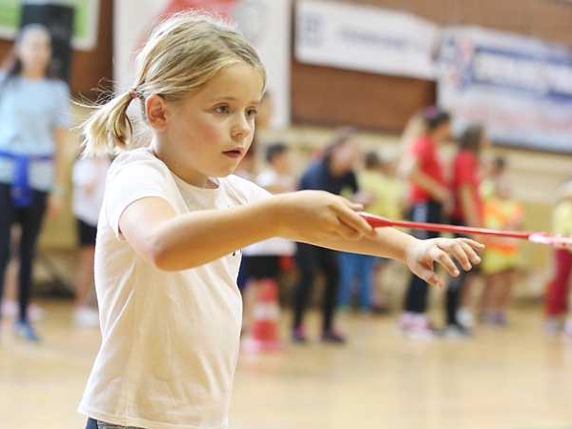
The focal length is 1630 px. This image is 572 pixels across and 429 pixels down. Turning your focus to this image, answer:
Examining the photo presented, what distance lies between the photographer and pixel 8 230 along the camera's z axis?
8.81 m

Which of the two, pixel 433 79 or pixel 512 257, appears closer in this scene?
pixel 512 257

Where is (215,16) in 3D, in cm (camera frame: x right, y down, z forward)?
(-15, -42, 342)

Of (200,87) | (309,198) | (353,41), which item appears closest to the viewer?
(309,198)

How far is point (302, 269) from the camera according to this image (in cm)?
1102

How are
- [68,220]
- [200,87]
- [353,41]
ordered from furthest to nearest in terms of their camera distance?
[353,41] > [68,220] > [200,87]

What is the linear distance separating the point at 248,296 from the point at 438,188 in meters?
1.60

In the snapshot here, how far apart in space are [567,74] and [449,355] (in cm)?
1069

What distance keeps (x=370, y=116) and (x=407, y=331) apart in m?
6.16

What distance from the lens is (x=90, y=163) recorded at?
38.9 ft

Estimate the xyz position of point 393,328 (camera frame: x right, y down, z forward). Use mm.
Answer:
(882, 937, 13382)

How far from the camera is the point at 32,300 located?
46.8 ft

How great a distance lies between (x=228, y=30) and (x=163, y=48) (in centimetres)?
13

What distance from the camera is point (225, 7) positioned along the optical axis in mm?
15664

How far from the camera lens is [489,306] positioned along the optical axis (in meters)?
15.7

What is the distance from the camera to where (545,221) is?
64.9 ft

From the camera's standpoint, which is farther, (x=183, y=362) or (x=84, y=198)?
(x=84, y=198)

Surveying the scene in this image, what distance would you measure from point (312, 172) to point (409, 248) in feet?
27.4

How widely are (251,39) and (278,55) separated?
0.46m

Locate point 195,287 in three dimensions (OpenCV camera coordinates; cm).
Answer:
(-16, 13, 286)

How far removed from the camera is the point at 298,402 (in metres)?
7.10

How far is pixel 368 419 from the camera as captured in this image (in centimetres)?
663
